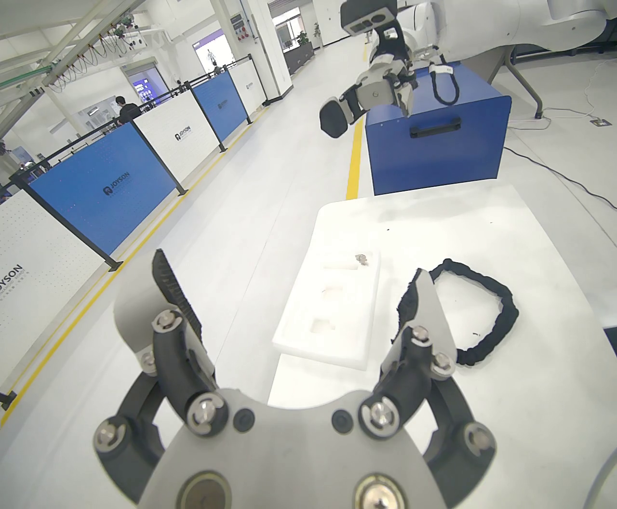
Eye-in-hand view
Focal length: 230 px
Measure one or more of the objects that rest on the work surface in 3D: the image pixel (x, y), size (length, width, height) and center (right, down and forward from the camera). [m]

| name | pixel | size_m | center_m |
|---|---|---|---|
| white foam block | [328, 312] | [0.296, 0.198, 0.034] | [0.055, 0.109, 0.555] |

